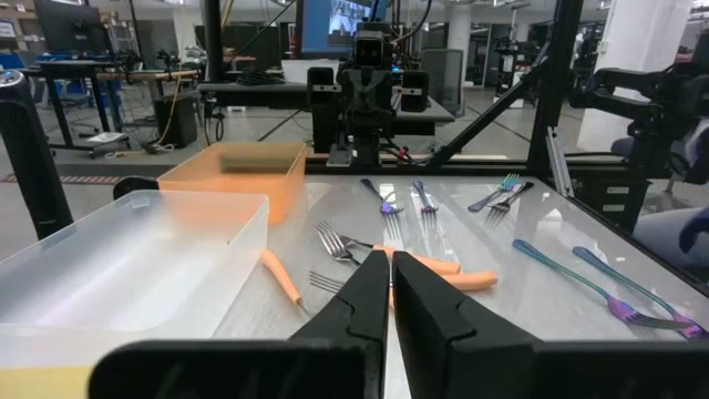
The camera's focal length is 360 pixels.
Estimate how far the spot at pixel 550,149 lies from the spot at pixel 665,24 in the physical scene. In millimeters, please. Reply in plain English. The direct distance between the spot at pixel 665,24 and the spot at pixel 550,149 works out to 3326 mm.
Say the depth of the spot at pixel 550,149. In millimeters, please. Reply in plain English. Relative to the camera, the spot at pixel 550,149 sits at a depth of 726 mm.
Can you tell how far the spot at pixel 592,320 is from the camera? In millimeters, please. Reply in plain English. From the lens, the spot at pixel 592,320 is about 358 mm away.
